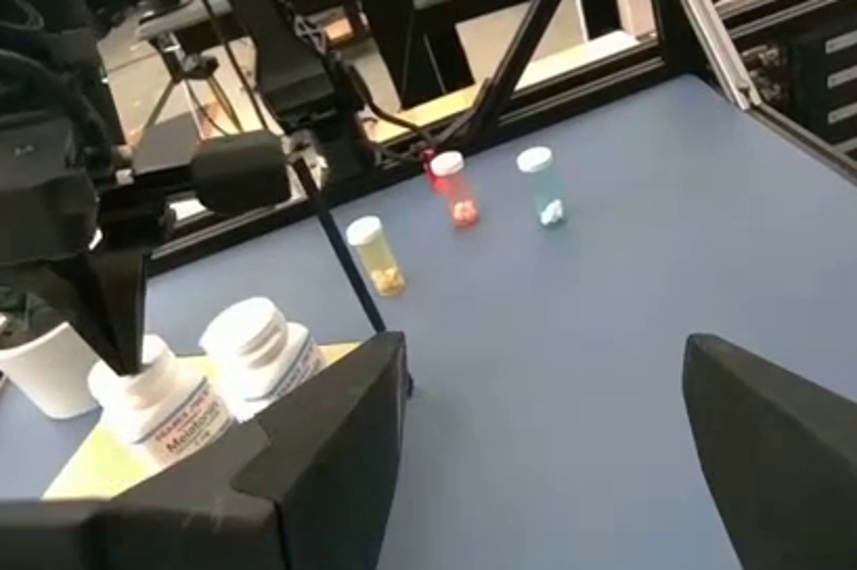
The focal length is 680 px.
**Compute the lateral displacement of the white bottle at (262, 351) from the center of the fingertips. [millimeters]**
118 mm left

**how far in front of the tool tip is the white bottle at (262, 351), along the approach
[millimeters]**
192 mm

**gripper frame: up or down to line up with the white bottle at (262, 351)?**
down

